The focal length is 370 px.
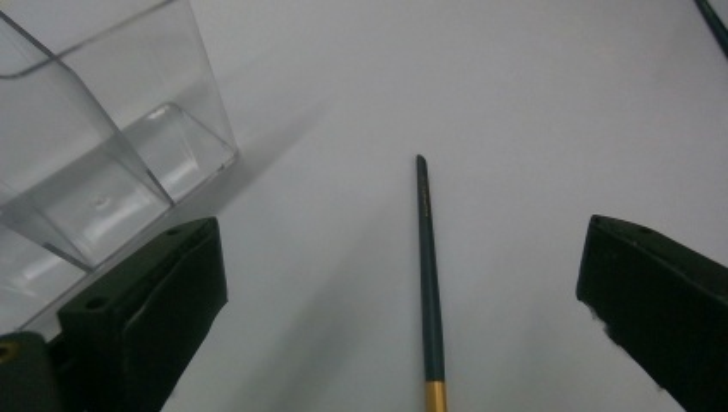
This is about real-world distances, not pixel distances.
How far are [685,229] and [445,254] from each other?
0.436ft

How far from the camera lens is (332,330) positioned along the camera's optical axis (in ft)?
0.51

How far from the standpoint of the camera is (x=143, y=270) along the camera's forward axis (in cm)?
6.5

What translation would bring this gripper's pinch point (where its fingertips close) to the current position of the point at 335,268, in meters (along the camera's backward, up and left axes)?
(-0.054, -0.021, 0.023)

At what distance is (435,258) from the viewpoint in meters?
0.17

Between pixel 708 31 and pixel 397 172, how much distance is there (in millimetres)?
278

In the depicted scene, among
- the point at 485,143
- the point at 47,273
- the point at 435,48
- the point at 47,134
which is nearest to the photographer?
the point at 47,134

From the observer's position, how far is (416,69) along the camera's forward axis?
234 millimetres

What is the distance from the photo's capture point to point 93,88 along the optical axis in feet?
0.37

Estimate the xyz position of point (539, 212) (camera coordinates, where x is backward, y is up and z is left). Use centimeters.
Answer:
(-19.2, -0.3, -9.1)

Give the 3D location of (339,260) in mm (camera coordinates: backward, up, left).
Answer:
(-170, -25, 12)

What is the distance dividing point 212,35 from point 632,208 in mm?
265

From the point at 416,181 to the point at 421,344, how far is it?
0.08 m

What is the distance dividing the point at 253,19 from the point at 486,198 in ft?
0.61

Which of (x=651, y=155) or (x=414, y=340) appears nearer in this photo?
(x=414, y=340)

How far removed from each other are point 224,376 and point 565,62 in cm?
27.2

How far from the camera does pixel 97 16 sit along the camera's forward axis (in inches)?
9.08

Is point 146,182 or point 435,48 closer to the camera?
point 146,182

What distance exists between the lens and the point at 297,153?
19.6 cm

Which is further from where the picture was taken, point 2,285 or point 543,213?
point 543,213

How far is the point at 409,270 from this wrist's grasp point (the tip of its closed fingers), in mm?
62

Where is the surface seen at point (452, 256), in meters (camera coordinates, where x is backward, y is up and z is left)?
(-0.175, -0.024, -0.041)

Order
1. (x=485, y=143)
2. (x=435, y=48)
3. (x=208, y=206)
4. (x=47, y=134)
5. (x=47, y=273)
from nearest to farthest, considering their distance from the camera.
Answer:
1. (x=47, y=134)
2. (x=47, y=273)
3. (x=208, y=206)
4. (x=485, y=143)
5. (x=435, y=48)

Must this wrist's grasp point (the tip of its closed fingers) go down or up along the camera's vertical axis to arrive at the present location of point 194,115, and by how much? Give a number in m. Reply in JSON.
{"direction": "up", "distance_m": 0.044}

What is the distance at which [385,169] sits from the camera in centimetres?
19.6

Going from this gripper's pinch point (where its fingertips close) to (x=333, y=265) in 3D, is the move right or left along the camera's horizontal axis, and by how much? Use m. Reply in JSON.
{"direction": "left", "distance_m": 0.023}

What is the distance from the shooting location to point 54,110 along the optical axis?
107mm
